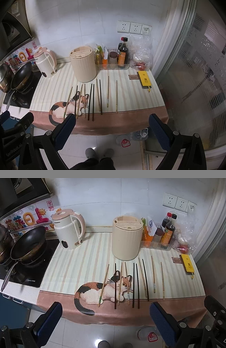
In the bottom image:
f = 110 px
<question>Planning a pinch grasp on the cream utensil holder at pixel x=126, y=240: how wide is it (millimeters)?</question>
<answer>147 millimeters.</answer>
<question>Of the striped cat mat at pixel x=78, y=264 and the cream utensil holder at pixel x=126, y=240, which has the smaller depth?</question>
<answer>The cream utensil holder.</answer>
